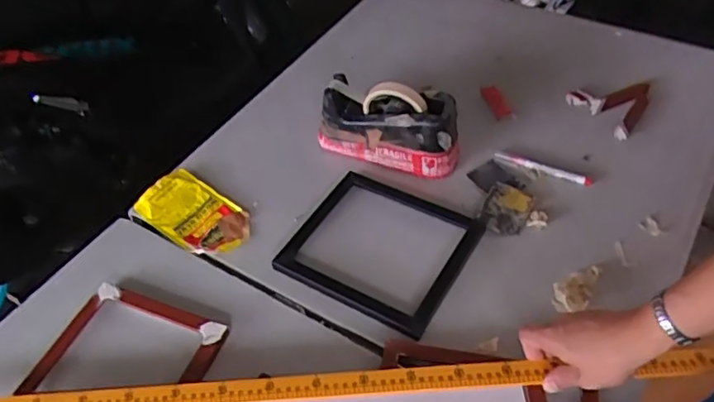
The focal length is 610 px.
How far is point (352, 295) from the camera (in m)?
0.780
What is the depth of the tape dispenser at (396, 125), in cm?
87.7
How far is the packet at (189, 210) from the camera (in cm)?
84.7
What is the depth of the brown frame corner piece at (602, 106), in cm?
94.8
